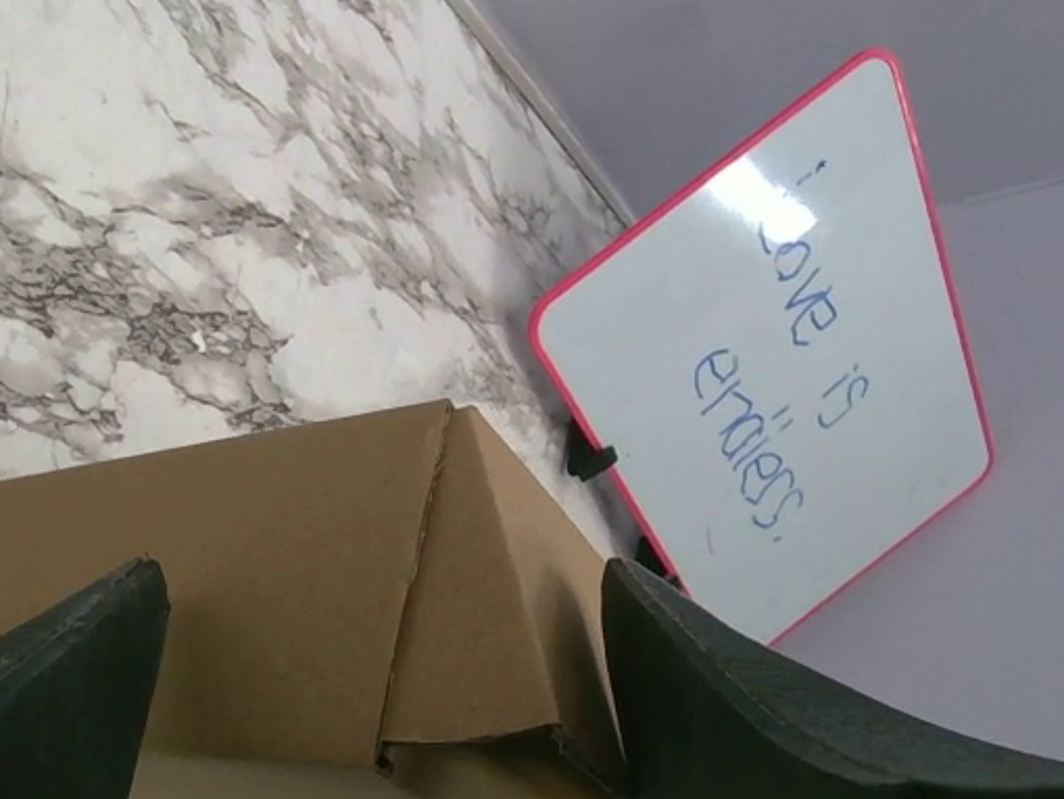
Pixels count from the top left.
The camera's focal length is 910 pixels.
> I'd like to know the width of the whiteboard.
It measures about 11.6 inches.
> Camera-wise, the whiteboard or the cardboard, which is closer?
Should be the cardboard.
